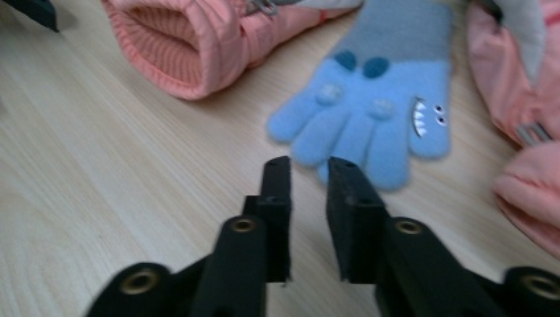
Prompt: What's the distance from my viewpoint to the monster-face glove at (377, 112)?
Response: 15.1 cm

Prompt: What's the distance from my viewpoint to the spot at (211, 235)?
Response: 13.4 cm

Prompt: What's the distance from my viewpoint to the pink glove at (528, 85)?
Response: 12.1 cm

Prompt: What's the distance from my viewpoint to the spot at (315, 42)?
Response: 18.9 cm

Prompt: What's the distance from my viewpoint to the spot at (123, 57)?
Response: 20.2 cm

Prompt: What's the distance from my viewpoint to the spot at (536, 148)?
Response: 10.6 cm

